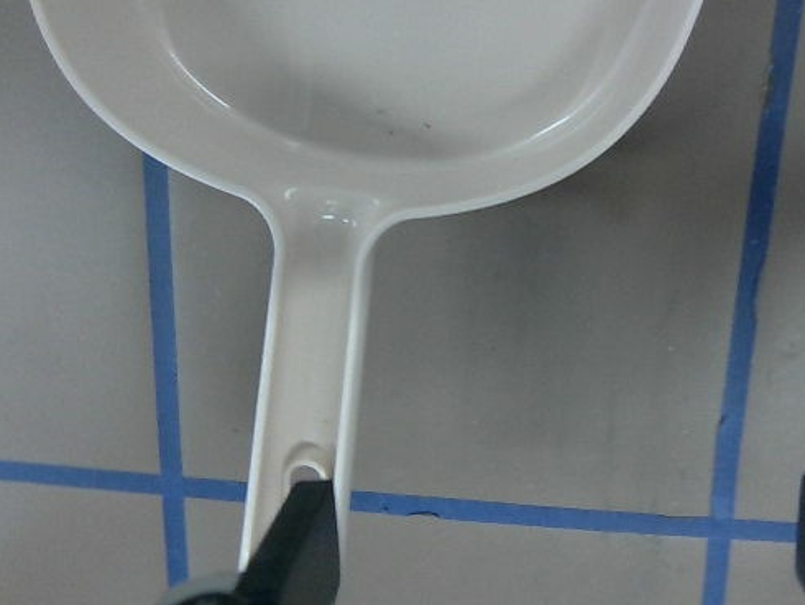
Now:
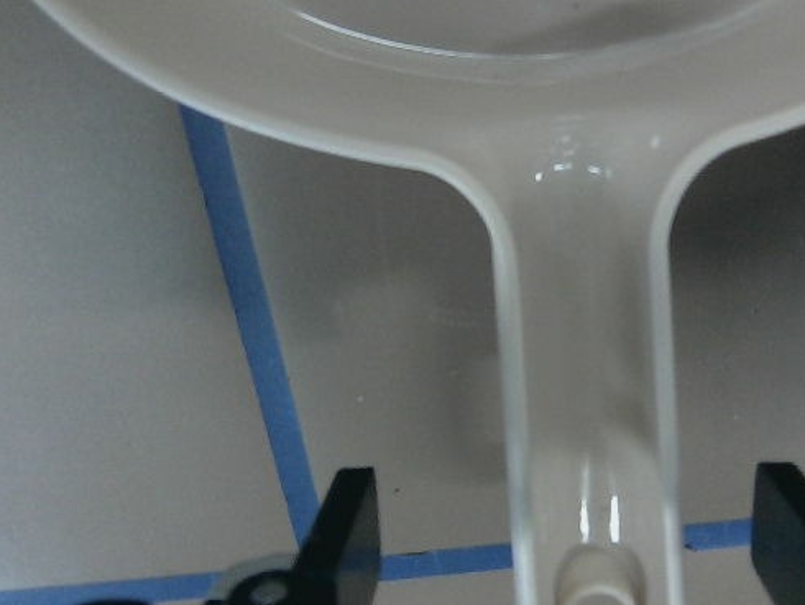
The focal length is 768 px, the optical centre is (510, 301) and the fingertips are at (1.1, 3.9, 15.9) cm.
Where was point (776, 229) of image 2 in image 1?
[510, 295]
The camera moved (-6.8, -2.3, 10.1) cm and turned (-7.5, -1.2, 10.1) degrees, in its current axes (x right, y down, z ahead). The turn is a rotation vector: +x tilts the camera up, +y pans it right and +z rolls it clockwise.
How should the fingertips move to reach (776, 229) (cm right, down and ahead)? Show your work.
In image 1: (510, 295)
Lens distortion: small
Corrected for the turn = (510, 295) rotated by (7.5, 1.2, -10.1) degrees = (516, 193)
Disparity in x = 516 - 776 = -260 px
Pixels from centre = 516 - 510 = 6 px
Depth = (focal length * move right - pixels from centre * move ahead) / disparity = (768 * (-6.8) - 6 * 10.1) / (-260) = (-5222.4 - 60.6) / (-260) = -5283 / (-260) = 20.3 cm
Right of the camera = (x - centre x) * depth / focal length = (776 - 510) * 20.3 / 768 = 7.0 cm
Down from the camera = (y - centre y) * depth / focal length = (229 - 301) * 20.3 / 768 = -1.9 cm
From the fingertips = (right, down, depth) - fingertips = (7.0, -1.9, 20.3) - (1.1, 3.9, 15.9) = (5.9, -5.8, 4.4) cm
Between the fingers? no
